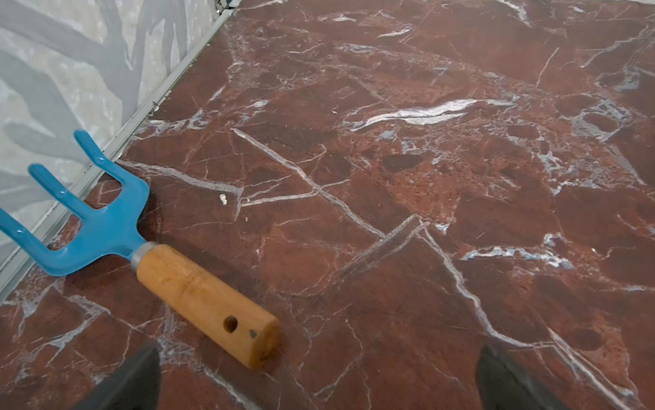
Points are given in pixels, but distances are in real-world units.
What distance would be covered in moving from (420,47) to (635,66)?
0.166 metres

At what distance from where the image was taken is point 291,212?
0.201 m

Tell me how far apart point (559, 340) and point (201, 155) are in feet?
0.766

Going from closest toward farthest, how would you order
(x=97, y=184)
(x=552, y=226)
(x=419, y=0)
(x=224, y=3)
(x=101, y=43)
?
1. (x=552, y=226)
2. (x=97, y=184)
3. (x=101, y=43)
4. (x=419, y=0)
5. (x=224, y=3)

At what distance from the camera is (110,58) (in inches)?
11.66

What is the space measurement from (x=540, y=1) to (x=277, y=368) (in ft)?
1.275

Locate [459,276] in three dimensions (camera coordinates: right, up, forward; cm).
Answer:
(6.9, -3.5, 17.4)

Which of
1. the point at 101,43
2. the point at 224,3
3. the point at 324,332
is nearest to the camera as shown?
the point at 324,332

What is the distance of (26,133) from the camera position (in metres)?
0.243

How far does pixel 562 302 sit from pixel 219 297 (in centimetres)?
16.7

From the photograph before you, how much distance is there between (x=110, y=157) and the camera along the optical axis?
0.782 ft

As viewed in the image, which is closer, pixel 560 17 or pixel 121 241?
pixel 121 241

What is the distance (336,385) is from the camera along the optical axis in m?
0.151

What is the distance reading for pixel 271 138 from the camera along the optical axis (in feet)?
0.774

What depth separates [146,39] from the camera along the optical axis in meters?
0.331

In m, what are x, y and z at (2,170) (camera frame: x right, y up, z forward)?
(-0.248, 0.025, 0.233)

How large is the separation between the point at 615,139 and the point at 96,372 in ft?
1.095

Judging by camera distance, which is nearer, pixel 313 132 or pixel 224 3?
pixel 313 132

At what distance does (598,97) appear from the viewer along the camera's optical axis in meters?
0.239

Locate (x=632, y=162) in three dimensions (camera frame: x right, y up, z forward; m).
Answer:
(0.192, 0.026, 0.206)

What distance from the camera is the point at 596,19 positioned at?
0.292 meters

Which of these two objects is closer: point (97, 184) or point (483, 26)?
point (97, 184)

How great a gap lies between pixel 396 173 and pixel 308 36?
7.04 inches
